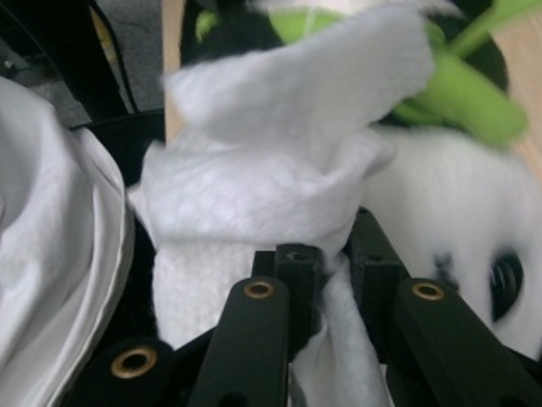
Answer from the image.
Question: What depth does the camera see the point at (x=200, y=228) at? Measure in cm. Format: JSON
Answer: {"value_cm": 9.4}

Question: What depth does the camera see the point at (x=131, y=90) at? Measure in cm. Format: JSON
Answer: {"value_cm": 113.9}

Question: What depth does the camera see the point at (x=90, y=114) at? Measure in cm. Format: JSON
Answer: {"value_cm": 56.2}

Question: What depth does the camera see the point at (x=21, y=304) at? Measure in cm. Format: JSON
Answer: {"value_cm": 25.4}

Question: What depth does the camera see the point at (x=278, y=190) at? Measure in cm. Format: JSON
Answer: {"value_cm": 8.5}

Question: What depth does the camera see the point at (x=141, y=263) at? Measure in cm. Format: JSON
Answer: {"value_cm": 33.7}

